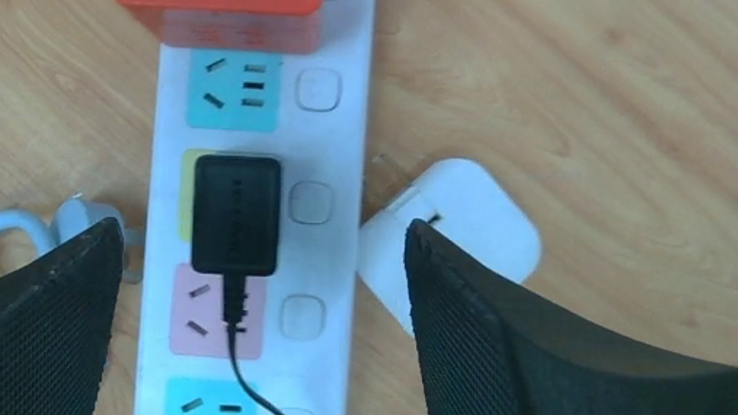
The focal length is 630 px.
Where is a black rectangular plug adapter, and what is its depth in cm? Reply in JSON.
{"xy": [236, 200], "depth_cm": 18.2}
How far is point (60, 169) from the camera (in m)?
0.26
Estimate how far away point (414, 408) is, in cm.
25.9
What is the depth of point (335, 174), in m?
0.23
